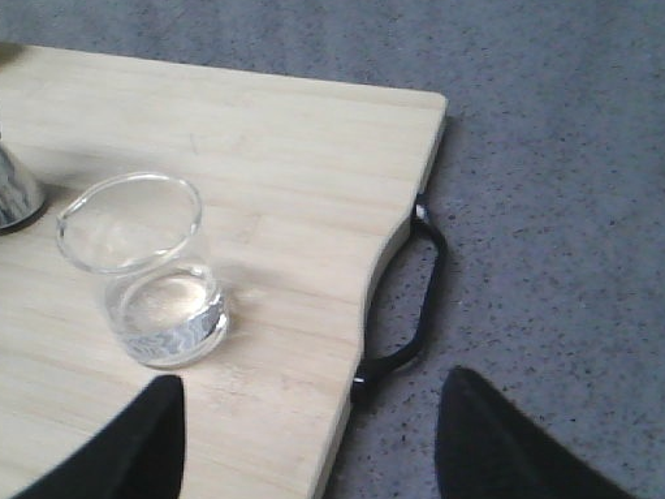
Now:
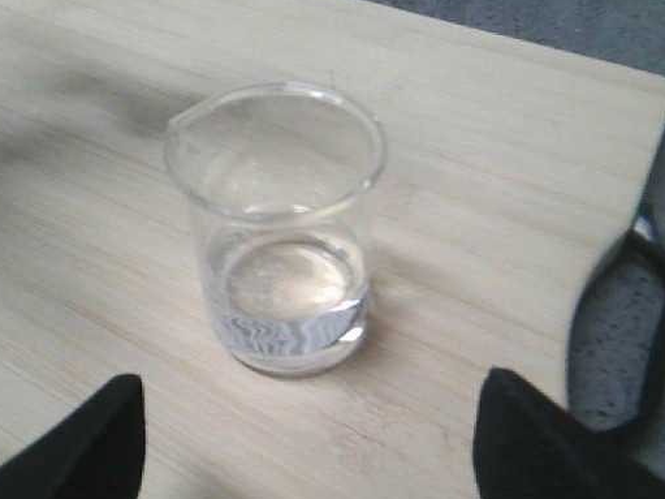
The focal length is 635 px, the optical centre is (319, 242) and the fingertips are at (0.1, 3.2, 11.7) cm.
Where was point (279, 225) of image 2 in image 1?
[148, 268]
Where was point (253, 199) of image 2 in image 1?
[126, 254]
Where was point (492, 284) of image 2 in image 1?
[314, 275]
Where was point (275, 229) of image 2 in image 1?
[149, 271]
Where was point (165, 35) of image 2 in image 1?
[54, 127]
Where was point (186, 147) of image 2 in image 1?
[70, 232]
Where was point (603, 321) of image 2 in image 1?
[400, 283]
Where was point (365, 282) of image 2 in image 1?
[216, 290]
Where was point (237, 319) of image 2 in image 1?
[136, 338]
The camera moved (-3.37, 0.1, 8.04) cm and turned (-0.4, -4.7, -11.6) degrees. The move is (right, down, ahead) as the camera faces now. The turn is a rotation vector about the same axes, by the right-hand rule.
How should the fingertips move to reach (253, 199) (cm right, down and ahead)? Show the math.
Match in image 1: (126, 254)
Lens distortion: small
Corrected for the turn = (126, 254) rotated by (0.4, 4.7, 11.6) degrees = (183, 216)
Shift in x = 183 − 253 = -70 px
Pixels from centre = 183 − 319 = -136 px
Depth = (focal length × move right − pixels from centre × move ahead) ÷ shift = (635 × (-3.37) − (-136) × 8.04) ÷ (-70) = (-2139.95 − (-1093.44)) ÷ (-70) = -1046.51 ÷ (-70) = 15.0 cm
Right of the camera = (x − centre x) × depth ÷ focal length = (253 − 319) × 15.0 ÷ 635 = -1.6 cm
Down from the camera = (y − centre y) × depth ÷ focal length = (199 − 242) × 15.0 ÷ 635 = -1.0 cm
From the fingertips = (right, down, depth) − fingertips = (-1.6, -1.0, 15.0) − (0.1, 3.2, 11.7) = (-1.7, -4.2, 3.3) cm
Would the fingertips close on that exact spot? no
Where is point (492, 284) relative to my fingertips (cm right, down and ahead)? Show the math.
Match in image 1: (314, 275)
Lens distortion: small
Corrected for the turn = (314, 275) rotated by (0.4, 4.7, 11.6) degrees = (360, 274)
Shift in x = 360 − 492 = -132 px
Pixels from centre = 360 − 319 = 41 px
Depth = (focal length × move right − pixels from centre × move ahead) ÷ shift = (635 × (-3.37) − 41 × 8.04) ÷ (-132) = (-2139.95 − 329.64) ÷ (-132) = -2469.59 ÷ (-132) = 18.7 cm
Right of the camera = (x − centre x) × depth ÷ focal length = (492 − 319) × 18.7 ÷ 635 = 5.1 cm
Down from the camera = (y − centre y) × depth ÷ focal length = (284 − 242) × 18.7 ÷ 635 = 1.2 cm
From the fingertips = (right, down, depth) − fingertips = (5.1, 1.2, 18.7) − (0.1, 3.2, 11.7) = (5.0, -2.0, 7.0) cm
Would the fingertips close on that exact spot? no
